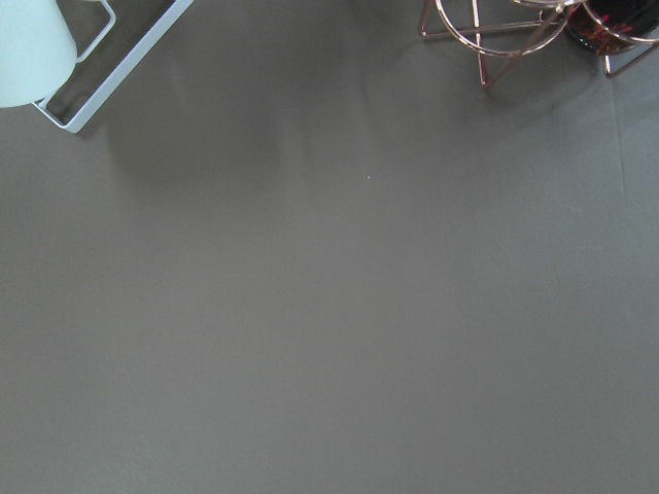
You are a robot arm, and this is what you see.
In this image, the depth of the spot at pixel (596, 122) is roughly 35cm.
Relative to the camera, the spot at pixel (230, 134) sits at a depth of 36cm.
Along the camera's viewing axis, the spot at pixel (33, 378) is 36cm out.
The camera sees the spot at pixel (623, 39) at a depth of 31cm.
